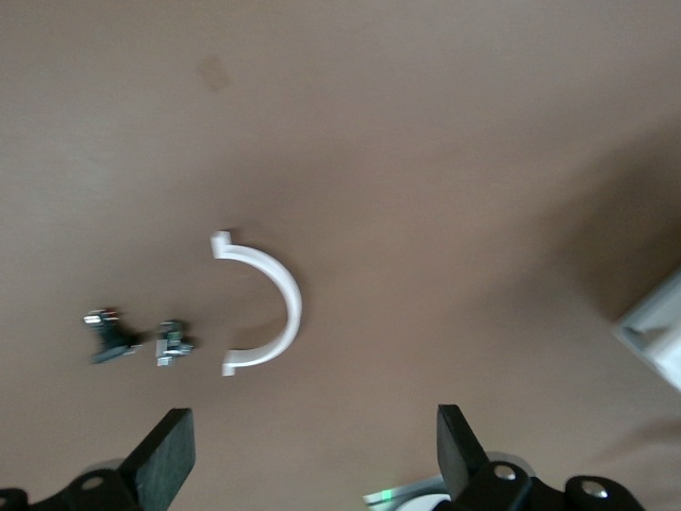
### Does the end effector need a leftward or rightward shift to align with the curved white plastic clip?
Left.

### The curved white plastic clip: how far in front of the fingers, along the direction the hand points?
0.319 m.

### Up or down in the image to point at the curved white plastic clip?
Up.

